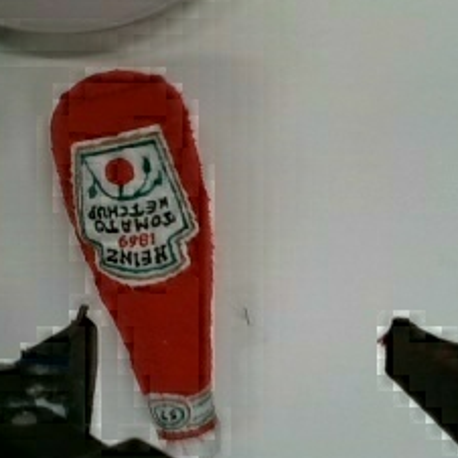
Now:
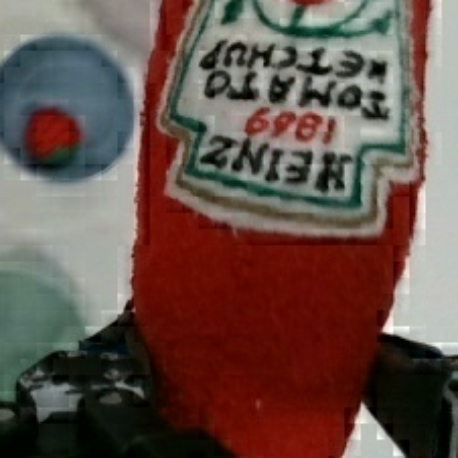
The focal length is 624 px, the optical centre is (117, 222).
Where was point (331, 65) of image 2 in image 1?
moved
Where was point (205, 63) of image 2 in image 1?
moved
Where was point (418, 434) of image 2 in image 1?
on the gripper
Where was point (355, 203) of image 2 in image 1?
moved
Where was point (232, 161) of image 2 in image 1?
moved
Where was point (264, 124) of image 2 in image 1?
moved
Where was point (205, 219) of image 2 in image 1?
moved
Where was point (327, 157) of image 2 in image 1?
moved
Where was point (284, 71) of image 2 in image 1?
moved
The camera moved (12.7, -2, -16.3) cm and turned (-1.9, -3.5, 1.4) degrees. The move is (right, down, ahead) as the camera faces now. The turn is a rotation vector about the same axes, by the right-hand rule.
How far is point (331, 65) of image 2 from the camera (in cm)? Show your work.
Same point in image 1: it moved, so can't triangulate
Depth by eye: about 13.1 cm
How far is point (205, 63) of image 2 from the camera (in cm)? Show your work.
Same point in image 1: it moved, so can't triangulate
Depth by eye: about 13.6 cm
